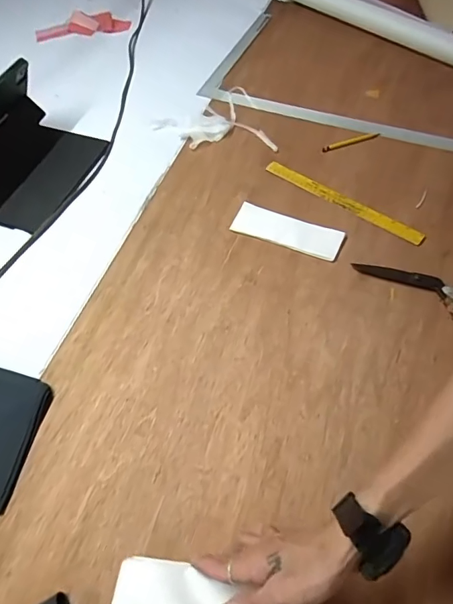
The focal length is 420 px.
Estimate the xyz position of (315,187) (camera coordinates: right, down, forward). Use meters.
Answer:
(0.165, -0.210, 0.746)

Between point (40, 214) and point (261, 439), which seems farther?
point (40, 214)

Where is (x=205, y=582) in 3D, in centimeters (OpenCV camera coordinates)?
(-1.9, 28.5, 46.1)

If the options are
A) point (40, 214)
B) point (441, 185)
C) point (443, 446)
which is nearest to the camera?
point (443, 446)

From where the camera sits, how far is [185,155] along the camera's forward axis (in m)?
0.838

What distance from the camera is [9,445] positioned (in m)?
0.590

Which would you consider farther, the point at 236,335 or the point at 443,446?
the point at 236,335

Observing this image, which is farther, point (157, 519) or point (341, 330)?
point (341, 330)

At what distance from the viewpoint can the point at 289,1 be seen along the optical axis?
3.534 ft

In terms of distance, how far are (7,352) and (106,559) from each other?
330 millimetres

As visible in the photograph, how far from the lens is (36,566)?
52.5cm

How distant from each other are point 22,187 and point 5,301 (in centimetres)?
24.5

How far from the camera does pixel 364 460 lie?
51.9 centimetres

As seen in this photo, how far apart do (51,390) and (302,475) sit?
1.188ft

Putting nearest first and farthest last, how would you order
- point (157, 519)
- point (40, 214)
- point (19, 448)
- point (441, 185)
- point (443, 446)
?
point (443, 446)
point (157, 519)
point (19, 448)
point (441, 185)
point (40, 214)

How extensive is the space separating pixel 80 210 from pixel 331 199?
1.489 ft

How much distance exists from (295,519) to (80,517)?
257mm

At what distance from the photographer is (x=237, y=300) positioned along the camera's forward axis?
0.658 metres

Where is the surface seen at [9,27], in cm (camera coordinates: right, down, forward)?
(-58.7, -75.3, 115.8)

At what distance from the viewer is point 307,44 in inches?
39.98

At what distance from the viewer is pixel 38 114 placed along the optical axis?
867 millimetres

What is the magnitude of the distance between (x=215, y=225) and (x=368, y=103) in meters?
0.441

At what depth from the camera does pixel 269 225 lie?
27.95 inches
